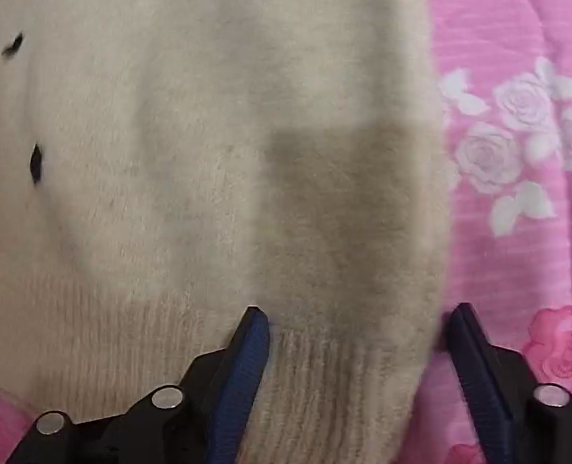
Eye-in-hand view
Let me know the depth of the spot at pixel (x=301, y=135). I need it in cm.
12.5 centimetres.

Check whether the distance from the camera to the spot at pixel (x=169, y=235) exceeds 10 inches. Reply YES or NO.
NO.

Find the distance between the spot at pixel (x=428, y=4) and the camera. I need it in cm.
12.8 centimetres.

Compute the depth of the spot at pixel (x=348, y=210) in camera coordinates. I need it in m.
0.115 metres.

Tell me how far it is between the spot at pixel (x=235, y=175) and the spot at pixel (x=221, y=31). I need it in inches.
2.4 inches.

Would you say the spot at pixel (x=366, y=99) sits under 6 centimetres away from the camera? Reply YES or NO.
NO.

